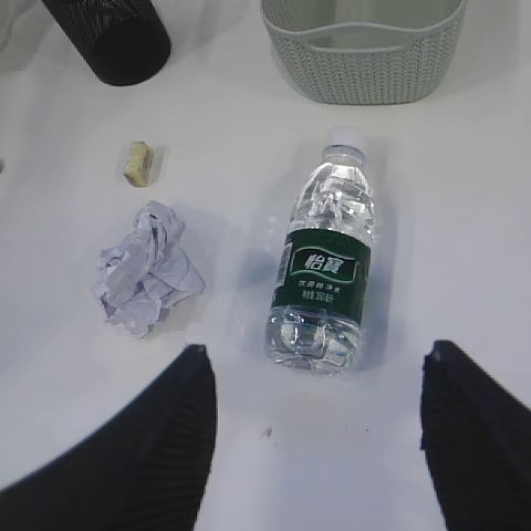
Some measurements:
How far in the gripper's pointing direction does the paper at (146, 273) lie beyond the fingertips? 0.236 meters from the fingertips.
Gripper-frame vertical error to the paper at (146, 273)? The up/down offset of the paper at (146, 273) from the tool axis, in the gripper frame, is 0.099 meters down.
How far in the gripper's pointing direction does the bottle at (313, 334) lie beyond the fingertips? 0.177 meters from the fingertips.
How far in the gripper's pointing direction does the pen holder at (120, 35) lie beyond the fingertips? 0.406 meters from the fingertips.
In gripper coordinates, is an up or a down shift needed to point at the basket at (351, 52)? To aim directly at the basket at (351, 52), the end effector must shift, in its own frame, up.
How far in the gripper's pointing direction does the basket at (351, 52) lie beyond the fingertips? 0.307 meters from the fingertips.
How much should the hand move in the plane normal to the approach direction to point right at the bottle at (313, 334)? The sideways and vertical offset from the gripper's axis to the bottle at (313, 334) is 0.002 meters to the right and 0.112 meters down.
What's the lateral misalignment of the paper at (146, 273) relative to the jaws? 0.111 meters to the left or so.
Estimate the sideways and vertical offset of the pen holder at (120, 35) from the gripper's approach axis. You'd move 0.159 meters to the left and 0.043 meters up.
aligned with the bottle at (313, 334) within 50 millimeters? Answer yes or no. No
